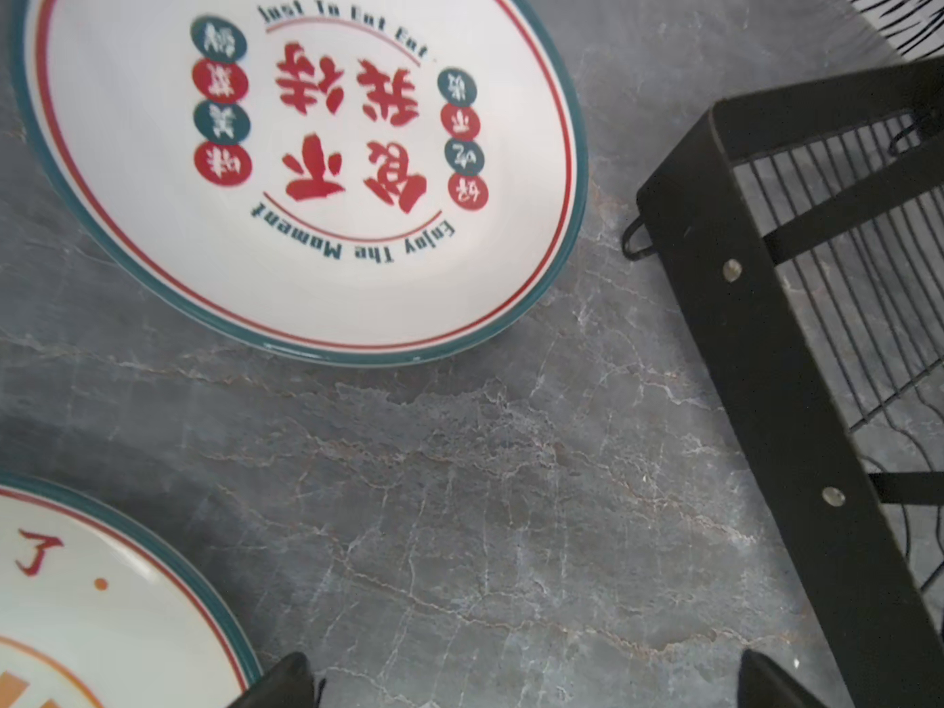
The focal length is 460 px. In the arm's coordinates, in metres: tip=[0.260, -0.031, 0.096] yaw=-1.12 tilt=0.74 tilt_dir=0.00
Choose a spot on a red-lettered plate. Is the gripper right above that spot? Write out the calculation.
Red-lettered plate: pixel (322, 164)
Going straight down, the gripper lands at: (437, 595)
Offset right in the picture ≈ -0.053 m
Offset up in the picture ≈ 0.160 m
Picture right, in the arm's axes = (cos(yaw), sin(yaw)) = (cos(-1.12), sin(-1.12)) = (0.436, -0.900)
Picture up, in the arm's axes = (-sin(yaw), cos(yaw)) = (0.900, 0.436)
Move = offset right × picture right + offset up × picture up = -0.053 × (0.436, -0.900) + 0.160 × (0.900, 0.436) = (0.121, 0.117) m
New position = tip + move = (0.260, -0.031) + (0.121, 0.117) = (0.381, 0.086) m
Distance to move = √(0.121² + 0.117²) = 0.168 m
Lined up (within 0.02 m)? 0.168 ≥ 0.02, so no
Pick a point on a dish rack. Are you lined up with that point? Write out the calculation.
Dish rack: pixel (940, 391)
Going straight down, the gripper lands at: (437, 595)
Offset right in the picture ≈ 0.304 m
Offset up in the picture ≈ 0.095 m
Picture right, in the arm's axes = (cos(yaw), sin(yaw)) = (cos(-1.12), sin(-1.12)) = (0.436, -0.900)
Picture up, in the arm's axes = (-sin(yaw), cos(yaw)) = (0.900, 0.436)
Move = offset right × picture right + offset up × picture up = 0.304 × (0.436, -0.900) + 0.095 × (0.900, 0.436) = (0.218, -0.232) m
New position = tip + move = (0.260, -0.031) + (0.218, -0.232) = (0.478, -0.263) m
Distance to move = √(0.218² + (-0.232)²) = 0.318 m
Lined up (within 0.02 m)? 0.318 ≥ 0.02, so no
